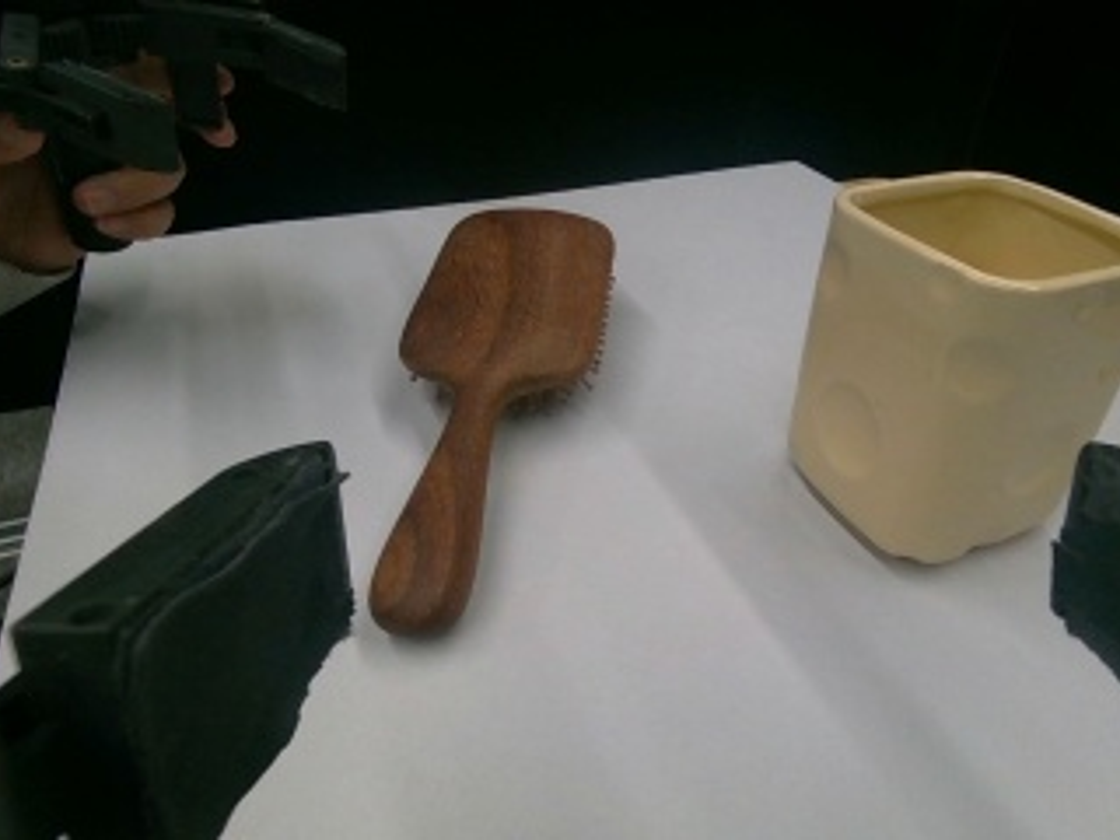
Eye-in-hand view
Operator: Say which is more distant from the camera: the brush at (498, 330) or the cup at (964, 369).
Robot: The brush lies farther out.
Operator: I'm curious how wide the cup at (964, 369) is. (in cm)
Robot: About 9.8 cm, judging by the image.
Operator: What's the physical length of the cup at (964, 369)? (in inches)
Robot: 5.4 in or so.
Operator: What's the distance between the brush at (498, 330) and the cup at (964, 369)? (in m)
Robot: Roughly 0.176 m.
